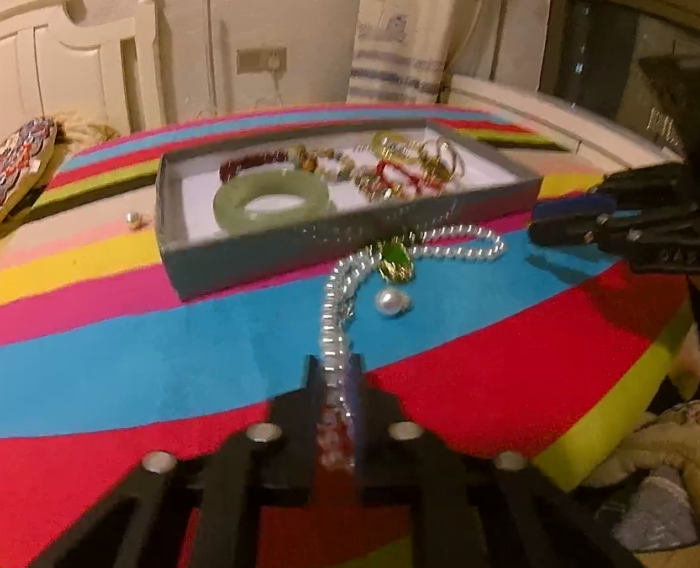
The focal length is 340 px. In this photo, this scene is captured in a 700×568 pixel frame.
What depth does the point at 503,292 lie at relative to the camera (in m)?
0.183

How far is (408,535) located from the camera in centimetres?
8.9

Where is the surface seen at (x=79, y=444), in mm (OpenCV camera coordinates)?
(-111, 67, 95)

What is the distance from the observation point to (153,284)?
171mm

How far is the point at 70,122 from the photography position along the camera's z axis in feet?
2.239

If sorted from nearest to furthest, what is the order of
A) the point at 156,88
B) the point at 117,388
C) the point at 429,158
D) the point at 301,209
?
1. the point at 117,388
2. the point at 301,209
3. the point at 429,158
4. the point at 156,88

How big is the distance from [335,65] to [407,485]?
132.0 centimetres

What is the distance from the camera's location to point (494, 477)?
0.063 metres

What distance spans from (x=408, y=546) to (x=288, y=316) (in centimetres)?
11.4

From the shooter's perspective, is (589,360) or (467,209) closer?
(589,360)

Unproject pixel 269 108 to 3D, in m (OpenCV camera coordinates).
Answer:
(-0.283, -0.635, 1.089)

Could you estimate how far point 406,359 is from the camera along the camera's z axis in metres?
0.145

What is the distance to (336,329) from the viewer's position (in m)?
0.150

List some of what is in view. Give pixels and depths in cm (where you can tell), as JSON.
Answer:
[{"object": "green pendant", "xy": [395, 260], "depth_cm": 18.5}, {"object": "beige blanket", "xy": [696, 461]}, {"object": "grey tray", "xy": [337, 246], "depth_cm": 18.9}, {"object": "small earring", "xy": [138, 218], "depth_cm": 21.6}, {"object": "jade bangle", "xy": [232, 207]}, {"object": "round striped mat", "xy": [88, 362], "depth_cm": 12.6}]

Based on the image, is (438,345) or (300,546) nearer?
(300,546)

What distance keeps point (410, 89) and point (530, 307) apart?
35.44 inches

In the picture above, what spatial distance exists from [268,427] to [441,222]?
17.7cm

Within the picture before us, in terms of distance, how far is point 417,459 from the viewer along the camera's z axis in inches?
2.73
